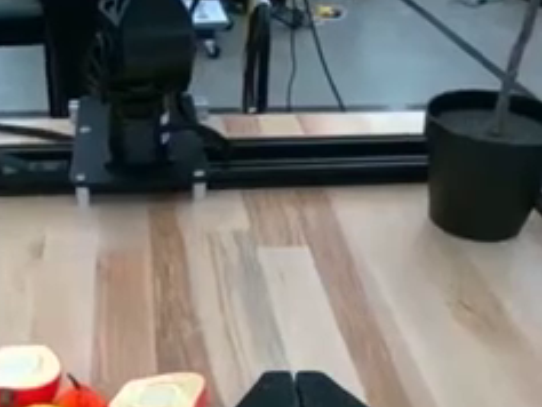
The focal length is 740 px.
distance from camera to pixel (456, 161) (cm) = 62.6
dist pixel (538, 369) to pixel (456, 161) (cm) = 19.1
pixel (190, 211) z-depth (cm) = 67.1
pixel (190, 211) distance from pixel (291, 387) (cm) = 58.1
